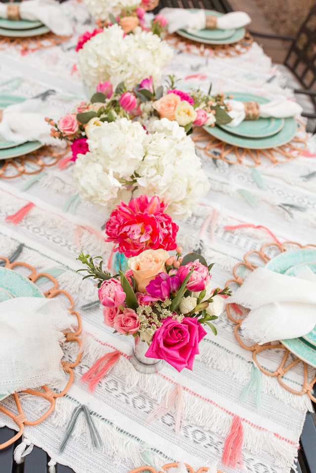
[request] Estimate the actual length of the white linen napkin located at 200,19.
[reply] 0.34 m
[request] Of the mint green plate located at 255,141 and the teal dinner plate located at 214,33, which one is farther from the camera?
[reply] the teal dinner plate
[request] real length of the mint green plate located at 255,141?
[reply] 0.26 m
